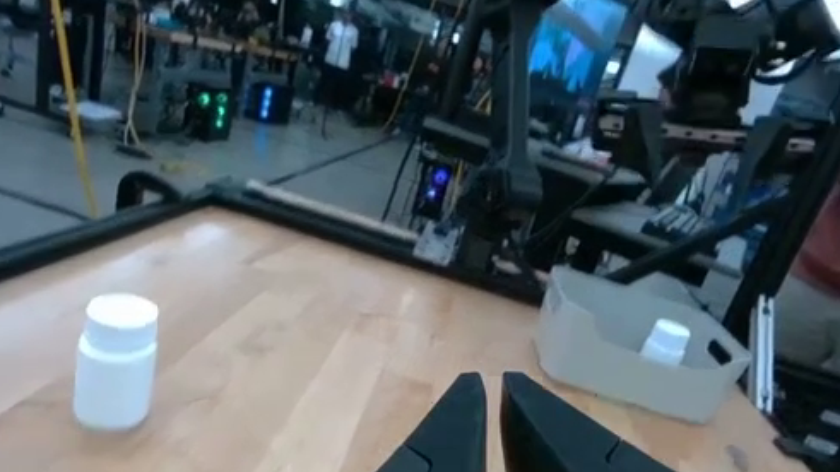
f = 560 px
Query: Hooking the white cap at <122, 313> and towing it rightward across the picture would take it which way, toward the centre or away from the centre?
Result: Toward the centre
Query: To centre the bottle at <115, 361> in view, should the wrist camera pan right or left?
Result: Left
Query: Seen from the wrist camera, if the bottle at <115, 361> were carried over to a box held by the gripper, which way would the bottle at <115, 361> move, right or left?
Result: Right
